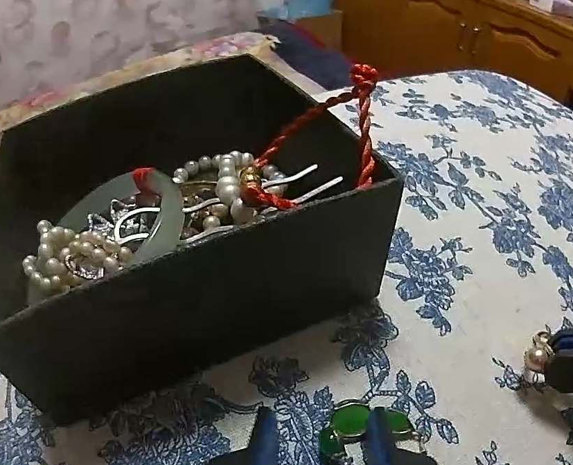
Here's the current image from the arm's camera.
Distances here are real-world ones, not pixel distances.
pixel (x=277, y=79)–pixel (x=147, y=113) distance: 6.5 cm
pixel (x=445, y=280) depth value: 16.6 cm
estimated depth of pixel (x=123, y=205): 15.1 cm
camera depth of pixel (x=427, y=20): 137.2 cm
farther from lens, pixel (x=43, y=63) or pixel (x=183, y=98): Pixel (x=43, y=63)
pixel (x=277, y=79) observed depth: 18.2 cm
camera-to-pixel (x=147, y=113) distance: 19.5 cm
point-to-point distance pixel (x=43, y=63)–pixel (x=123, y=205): 190.6 cm
